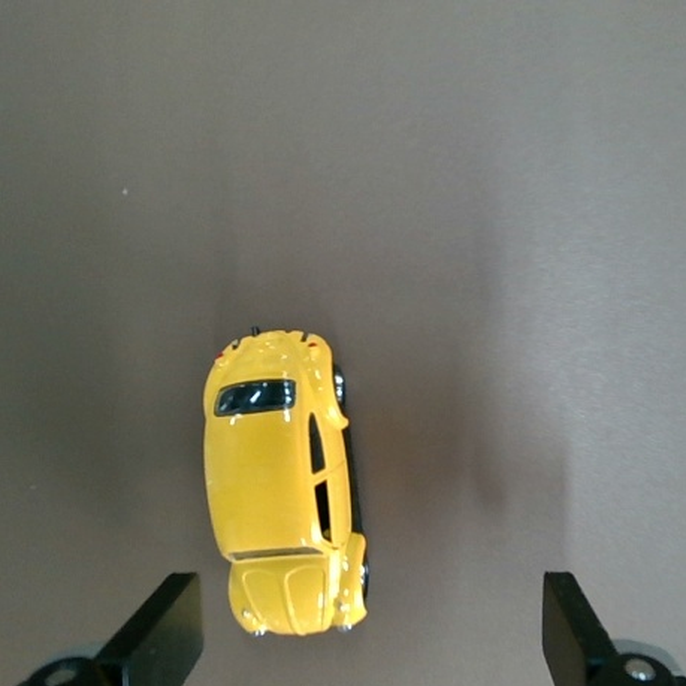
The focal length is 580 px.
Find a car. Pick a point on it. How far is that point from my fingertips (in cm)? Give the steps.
Where the fingertips would meet: at (373, 584), depth ~ 16.4 cm
Car: at (277, 441), depth ~ 17.7 cm
Forward = object depth - fingertip depth = 17.7 - 16.4 = 1.3 cm
Right of the fingertips ~ -3.0 cm
Down from the fingertips ~ -3.9 cm
Straight-line distance = sqrt(forward**2 + right**2 + down**2) = sqrt(1.3**2 + (-3.0)**2 + (-3.9)**2) = 5.1 cm
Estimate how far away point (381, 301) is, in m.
0.207
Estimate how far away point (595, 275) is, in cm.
20.0
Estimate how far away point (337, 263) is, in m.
0.208
